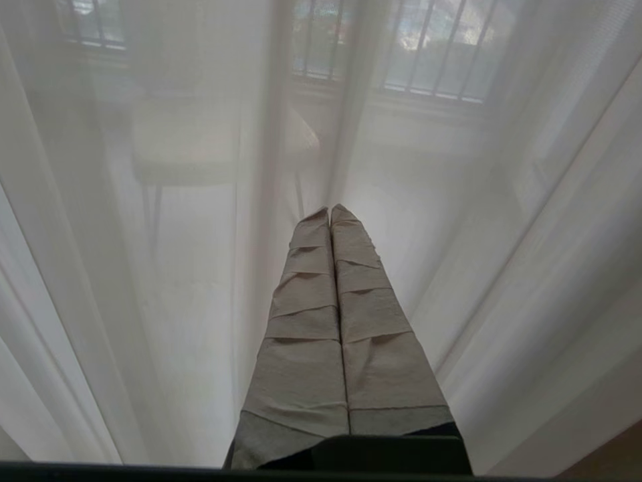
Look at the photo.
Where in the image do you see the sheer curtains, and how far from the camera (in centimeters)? x=63, y=235, 37 cm
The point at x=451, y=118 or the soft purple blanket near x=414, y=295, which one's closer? I can't answer that: there isn't a soft purple blanket in the photo.
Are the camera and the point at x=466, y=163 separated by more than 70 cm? Nope
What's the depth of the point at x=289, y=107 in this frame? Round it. About 29 cm
